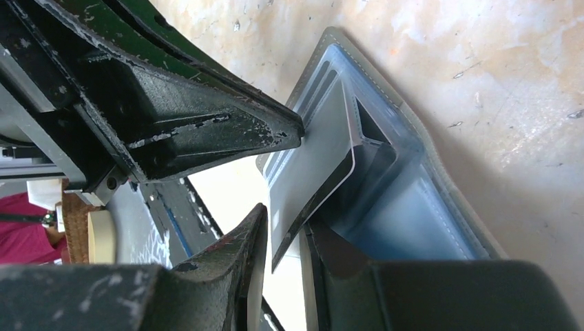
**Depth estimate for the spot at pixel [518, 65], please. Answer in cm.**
9.3 cm

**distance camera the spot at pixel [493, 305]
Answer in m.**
0.031 m

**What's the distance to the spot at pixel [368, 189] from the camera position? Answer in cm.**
12.4 cm

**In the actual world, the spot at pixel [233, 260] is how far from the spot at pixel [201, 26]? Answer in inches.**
9.9 in

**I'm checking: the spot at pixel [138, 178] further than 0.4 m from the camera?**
Nope

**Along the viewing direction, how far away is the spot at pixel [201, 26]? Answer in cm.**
26.8 cm

